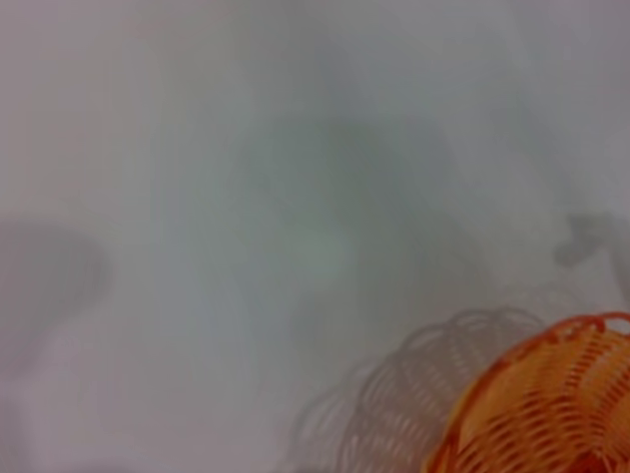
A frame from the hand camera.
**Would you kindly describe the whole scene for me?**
Most of the view is a plain greyish surface with blurry, faint shadows across it. An orange wicker basket is partly visible in the lower right corner, and its lacy shadow falls beside it.

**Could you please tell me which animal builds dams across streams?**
The beaver.

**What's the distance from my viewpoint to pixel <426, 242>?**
about 282 millimeters

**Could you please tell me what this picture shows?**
It shows part of an orange woven object with a looped rim, resting on a plain pale surface with soft shadows.

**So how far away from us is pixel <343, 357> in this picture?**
about 239 millimeters

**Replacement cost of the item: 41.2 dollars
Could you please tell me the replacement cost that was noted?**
The replacement cost is 41.2 dollars.

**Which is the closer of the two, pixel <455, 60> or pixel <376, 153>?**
pixel <376, 153>

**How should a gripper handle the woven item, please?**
Gently, by its rim.

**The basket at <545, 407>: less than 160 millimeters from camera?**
no

